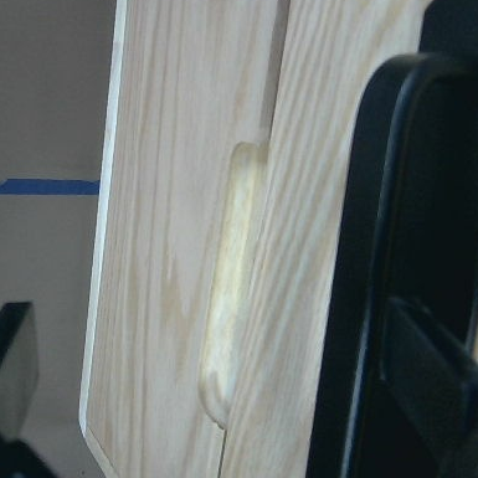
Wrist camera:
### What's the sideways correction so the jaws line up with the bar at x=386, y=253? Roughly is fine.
Right 0.04 metres.

